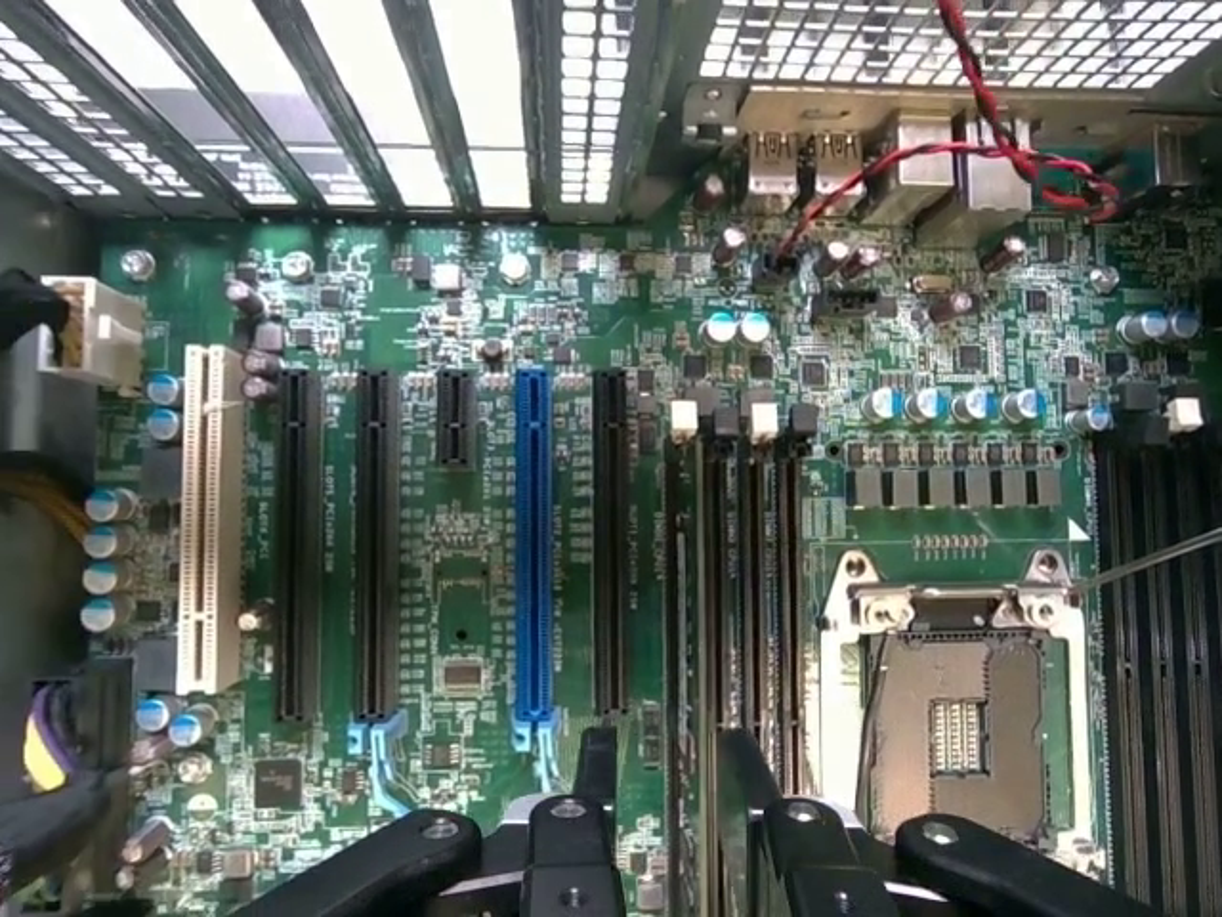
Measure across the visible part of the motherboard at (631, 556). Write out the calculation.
Physical size: about 26.8 cm
Edge pixels: (105, 556), (1095, 556)
Size in the image = 1095 - 105 = 990 px
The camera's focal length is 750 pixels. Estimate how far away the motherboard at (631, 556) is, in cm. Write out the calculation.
Depth = focal length * physical size / size in the image = 750 * 26.8 / 990 = 20.3 cm
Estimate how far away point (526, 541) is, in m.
0.195
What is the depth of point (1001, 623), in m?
0.208
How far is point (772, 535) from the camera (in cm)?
20.4
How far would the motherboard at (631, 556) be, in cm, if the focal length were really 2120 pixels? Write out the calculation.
Depth = focal length * physical size / size in the image = 2120 * 26.8 / 990 = 57.4 cm
